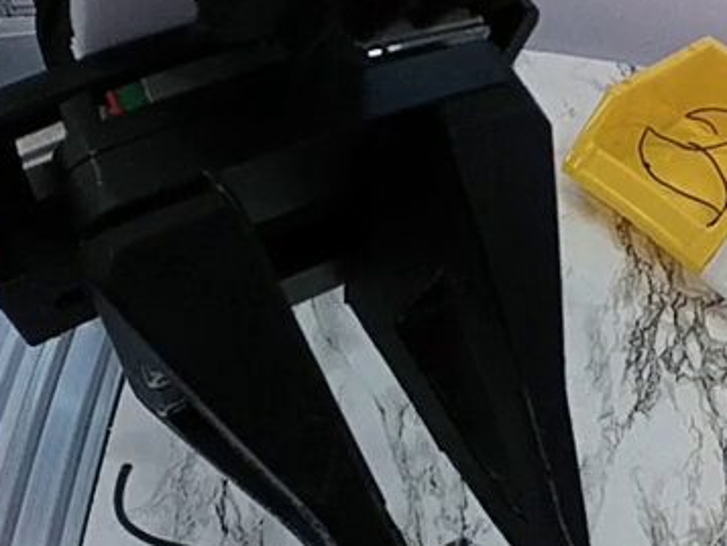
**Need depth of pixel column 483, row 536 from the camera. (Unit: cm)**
33.1cm

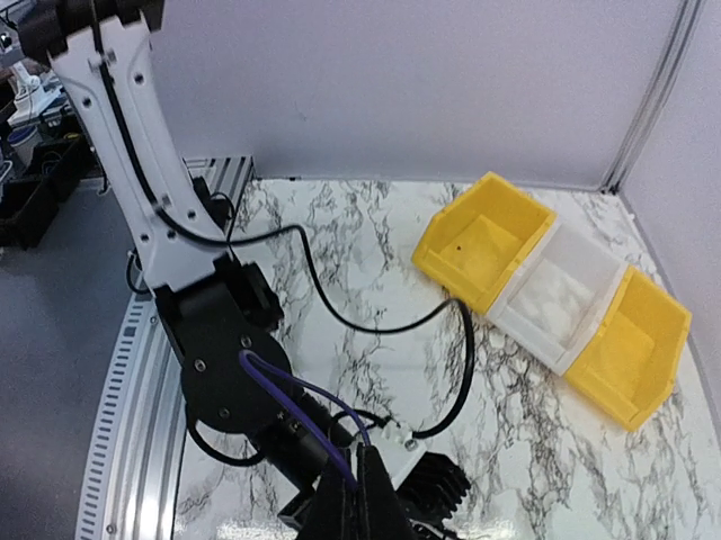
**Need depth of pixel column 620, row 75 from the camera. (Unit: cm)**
50.5cm

